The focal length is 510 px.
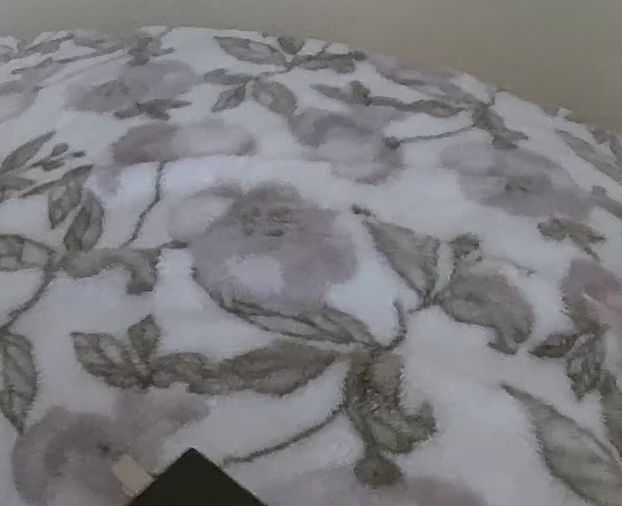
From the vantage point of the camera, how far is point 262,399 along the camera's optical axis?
0.466 ft

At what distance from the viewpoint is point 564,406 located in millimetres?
149

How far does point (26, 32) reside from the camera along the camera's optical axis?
375mm

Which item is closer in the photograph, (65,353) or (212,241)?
(65,353)

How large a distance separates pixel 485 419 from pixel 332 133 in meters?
0.15

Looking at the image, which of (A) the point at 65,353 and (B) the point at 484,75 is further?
(B) the point at 484,75

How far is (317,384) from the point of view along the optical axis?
146mm

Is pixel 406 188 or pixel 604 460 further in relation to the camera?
pixel 406 188

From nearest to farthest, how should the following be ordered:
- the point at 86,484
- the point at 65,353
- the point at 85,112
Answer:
the point at 86,484, the point at 65,353, the point at 85,112

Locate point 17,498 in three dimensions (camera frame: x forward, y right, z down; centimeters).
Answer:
(11.4, -8.2, 6.6)

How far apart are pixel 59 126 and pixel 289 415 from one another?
199mm

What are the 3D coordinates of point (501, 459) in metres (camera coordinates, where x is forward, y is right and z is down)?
(0.135, 0.058, 0.056)

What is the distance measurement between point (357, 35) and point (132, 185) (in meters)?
0.21

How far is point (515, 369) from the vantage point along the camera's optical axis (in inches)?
6.17

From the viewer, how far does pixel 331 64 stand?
0.957ft

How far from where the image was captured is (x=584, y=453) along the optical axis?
0.14 m

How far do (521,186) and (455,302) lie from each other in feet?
0.30

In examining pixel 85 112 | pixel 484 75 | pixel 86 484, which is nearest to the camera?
pixel 86 484

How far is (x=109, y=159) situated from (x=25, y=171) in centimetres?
4.3

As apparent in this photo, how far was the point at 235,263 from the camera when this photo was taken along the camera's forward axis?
173 mm

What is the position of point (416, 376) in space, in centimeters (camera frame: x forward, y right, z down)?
(15.1, 3.3, 3.6)

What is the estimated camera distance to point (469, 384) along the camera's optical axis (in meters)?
0.15

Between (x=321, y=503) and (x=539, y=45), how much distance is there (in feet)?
1.04
